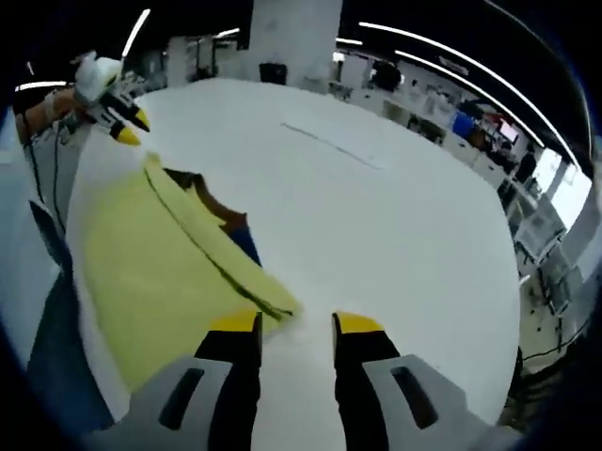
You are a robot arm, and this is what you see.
- Given the spot at pixel (340,158) and the garment at (179,264), return the one farther from the camera.
- the spot at pixel (340,158)
- For this photo, is the spot at pixel (281,169) or the spot at pixel (331,78) closer to the camera?
- the spot at pixel (281,169)
- camera to the spot at pixel (261,286) distance pls
I need it in m.
- around 0.178 meters
- What's the depth to the spot at pixel (283,362), in m?
- around 0.136 meters
- Is the spot at pixel (306,336) nearer the camera than the spot at pixel (228,194) is? Return a boolean.
- true
- Could you tell me how far apart the spot at pixel (281,169) and the garment at (179,264) really are, in m?
- around 0.223 meters
